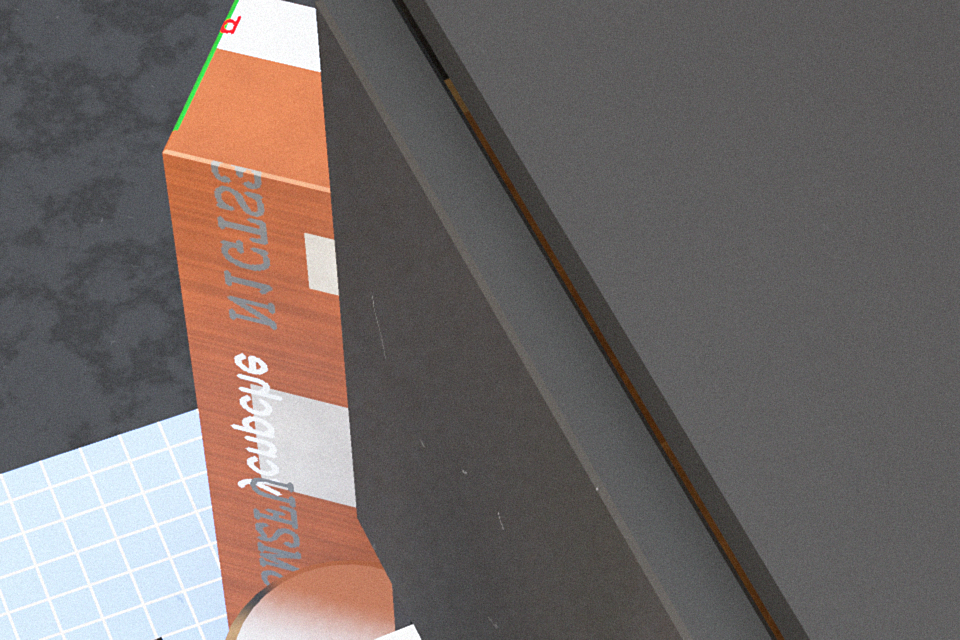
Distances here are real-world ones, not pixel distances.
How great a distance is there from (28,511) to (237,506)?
0.377 feet

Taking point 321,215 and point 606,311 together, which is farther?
point 321,215

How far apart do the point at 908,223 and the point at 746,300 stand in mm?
28

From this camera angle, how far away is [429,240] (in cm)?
57.0

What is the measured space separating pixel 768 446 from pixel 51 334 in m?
1.79

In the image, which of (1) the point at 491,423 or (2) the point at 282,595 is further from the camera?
(2) the point at 282,595

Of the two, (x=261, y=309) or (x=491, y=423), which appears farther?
(x=261, y=309)

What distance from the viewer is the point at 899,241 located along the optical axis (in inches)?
21.22

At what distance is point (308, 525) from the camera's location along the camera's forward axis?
1024mm

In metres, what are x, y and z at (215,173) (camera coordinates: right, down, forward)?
(-0.066, -0.036, 0.905)

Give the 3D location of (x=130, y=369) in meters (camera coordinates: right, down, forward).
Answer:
(-0.217, 0.031, 2.261)

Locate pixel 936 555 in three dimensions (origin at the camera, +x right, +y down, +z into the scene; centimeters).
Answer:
(6.3, 3.3, 50.6)

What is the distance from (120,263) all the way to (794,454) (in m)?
1.82

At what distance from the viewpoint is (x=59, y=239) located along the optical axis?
2.32 meters

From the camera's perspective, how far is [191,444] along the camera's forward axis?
1132mm

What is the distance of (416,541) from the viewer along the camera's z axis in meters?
0.66

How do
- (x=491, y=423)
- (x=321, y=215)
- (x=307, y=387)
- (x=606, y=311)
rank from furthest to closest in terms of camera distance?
(x=307, y=387) > (x=321, y=215) > (x=491, y=423) > (x=606, y=311)

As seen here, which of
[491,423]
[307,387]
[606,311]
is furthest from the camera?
[307,387]

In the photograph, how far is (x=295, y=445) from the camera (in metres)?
0.99

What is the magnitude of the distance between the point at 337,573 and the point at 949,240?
439 millimetres

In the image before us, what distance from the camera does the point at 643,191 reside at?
0.55 metres

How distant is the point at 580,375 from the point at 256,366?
0.43m

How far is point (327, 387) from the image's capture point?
0.96m
